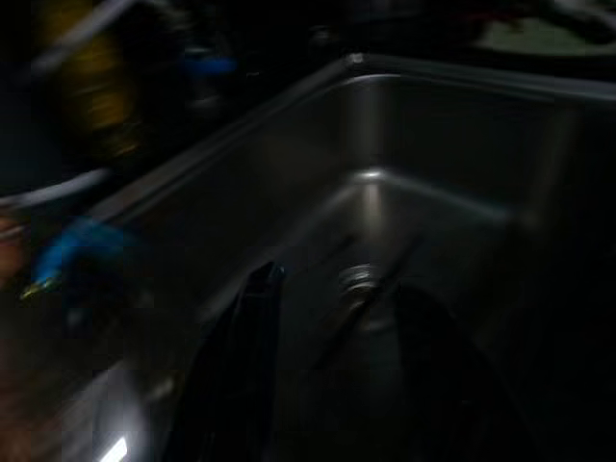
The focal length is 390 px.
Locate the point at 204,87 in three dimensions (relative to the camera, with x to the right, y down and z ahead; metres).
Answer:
(-0.127, -0.167, 0.481)

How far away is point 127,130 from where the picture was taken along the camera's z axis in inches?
17.51

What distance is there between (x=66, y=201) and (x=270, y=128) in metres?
0.26

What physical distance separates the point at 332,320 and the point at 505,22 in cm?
48.4

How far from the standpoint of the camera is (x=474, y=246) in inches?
21.73

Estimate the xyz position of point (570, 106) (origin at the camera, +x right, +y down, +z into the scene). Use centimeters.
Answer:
(30.9, -13.7, 45.8)

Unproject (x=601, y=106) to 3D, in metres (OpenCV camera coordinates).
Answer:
(0.329, -0.131, 0.437)

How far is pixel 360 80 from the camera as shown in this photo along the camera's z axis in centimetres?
58.0

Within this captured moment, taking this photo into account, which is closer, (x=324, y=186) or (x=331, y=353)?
(x=331, y=353)

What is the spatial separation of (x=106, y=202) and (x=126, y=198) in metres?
0.02

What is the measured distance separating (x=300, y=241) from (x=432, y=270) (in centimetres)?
19.9

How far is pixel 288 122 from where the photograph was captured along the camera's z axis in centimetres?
53.6

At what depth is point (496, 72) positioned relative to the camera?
1.666ft

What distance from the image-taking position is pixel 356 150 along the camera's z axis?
64.0 cm

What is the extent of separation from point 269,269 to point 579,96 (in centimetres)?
50.0

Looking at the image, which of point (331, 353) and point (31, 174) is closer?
point (31, 174)

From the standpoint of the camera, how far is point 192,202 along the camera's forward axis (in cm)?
45.6

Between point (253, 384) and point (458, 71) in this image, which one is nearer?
point (253, 384)

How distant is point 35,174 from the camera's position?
13.26 inches

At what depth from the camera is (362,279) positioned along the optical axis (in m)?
0.55

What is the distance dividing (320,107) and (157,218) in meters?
0.28

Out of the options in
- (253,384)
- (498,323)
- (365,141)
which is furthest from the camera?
(365,141)

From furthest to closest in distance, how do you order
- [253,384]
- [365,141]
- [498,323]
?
1. [365,141]
2. [498,323]
3. [253,384]
